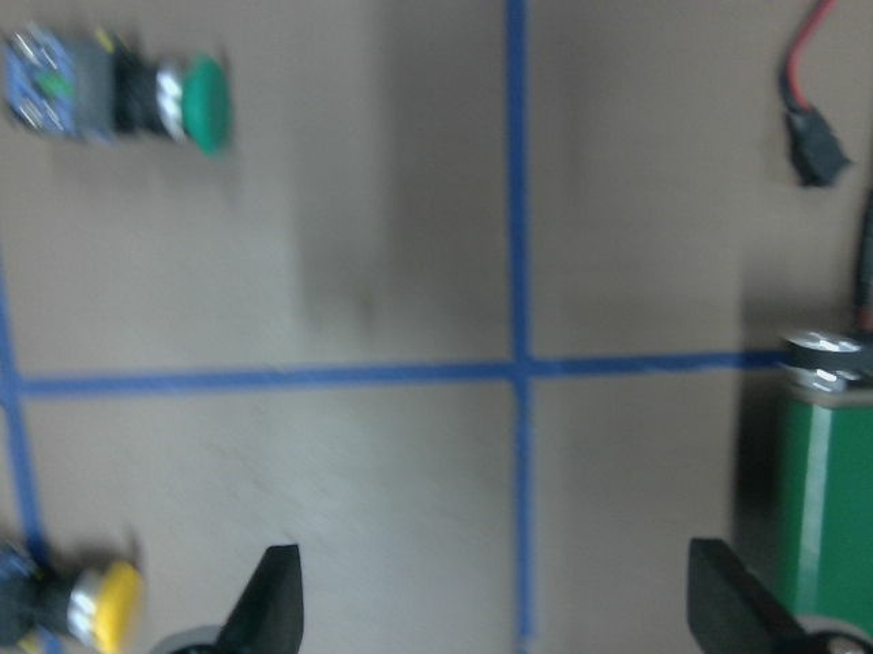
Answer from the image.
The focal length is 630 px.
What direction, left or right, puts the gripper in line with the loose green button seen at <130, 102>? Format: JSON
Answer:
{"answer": "left"}
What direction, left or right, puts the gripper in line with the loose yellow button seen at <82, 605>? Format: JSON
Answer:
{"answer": "left"}
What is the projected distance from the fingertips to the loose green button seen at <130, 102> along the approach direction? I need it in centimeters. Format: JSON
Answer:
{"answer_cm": 10.3}
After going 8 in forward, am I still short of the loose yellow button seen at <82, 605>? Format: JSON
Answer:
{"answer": false}
